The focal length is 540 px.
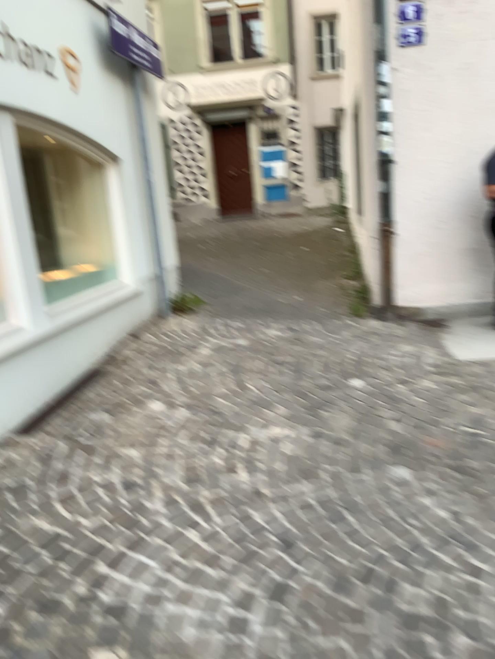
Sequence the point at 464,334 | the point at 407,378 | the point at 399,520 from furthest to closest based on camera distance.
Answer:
the point at 464,334 > the point at 407,378 > the point at 399,520

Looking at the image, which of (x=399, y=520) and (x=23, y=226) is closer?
(x=399, y=520)

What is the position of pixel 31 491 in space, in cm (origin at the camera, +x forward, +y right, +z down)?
(261, -104, 79)

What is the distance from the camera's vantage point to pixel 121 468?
277 centimetres

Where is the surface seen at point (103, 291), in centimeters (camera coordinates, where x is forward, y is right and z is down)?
(464, -124, -31)

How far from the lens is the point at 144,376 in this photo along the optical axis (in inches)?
157

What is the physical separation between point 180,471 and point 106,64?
3.67 meters

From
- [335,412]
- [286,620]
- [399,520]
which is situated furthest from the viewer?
[335,412]

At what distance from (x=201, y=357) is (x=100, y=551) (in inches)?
88.9

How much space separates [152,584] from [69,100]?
338 centimetres

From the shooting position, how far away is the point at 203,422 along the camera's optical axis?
128 inches

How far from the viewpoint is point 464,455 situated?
2.79m

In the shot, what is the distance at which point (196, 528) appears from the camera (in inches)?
90.9

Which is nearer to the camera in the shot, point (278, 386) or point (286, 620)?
point (286, 620)

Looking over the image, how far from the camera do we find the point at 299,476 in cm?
267

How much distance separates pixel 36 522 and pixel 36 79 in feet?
9.01

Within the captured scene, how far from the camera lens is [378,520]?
7.65 feet

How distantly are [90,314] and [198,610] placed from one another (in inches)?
109

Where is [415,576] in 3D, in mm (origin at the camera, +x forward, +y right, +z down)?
(2012, 616, 922)

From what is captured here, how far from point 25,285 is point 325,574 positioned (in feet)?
8.17

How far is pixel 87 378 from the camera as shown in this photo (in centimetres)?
400

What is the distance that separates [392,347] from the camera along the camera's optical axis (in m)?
4.36

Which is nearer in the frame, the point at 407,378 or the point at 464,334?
the point at 407,378
